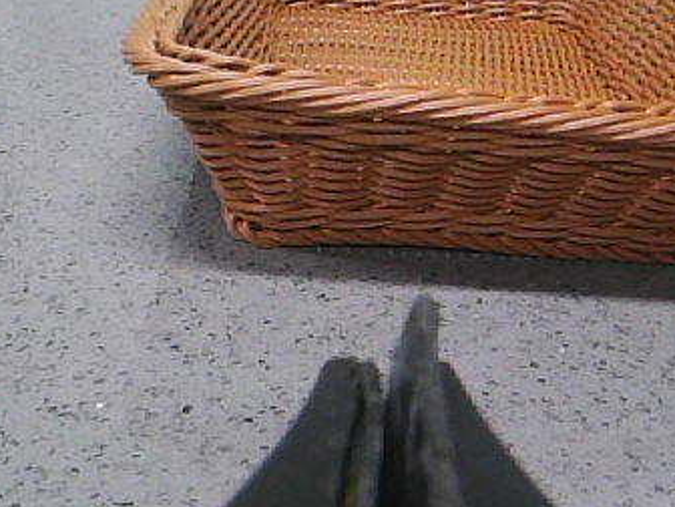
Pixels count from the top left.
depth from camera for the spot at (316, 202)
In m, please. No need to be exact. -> 0.31 m
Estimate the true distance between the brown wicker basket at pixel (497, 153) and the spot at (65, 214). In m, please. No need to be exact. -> 0.15 m
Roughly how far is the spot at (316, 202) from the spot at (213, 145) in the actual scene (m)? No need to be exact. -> 0.04 m
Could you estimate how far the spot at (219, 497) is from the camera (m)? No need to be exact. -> 0.22 m
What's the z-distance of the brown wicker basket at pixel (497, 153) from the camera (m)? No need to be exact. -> 0.29 m
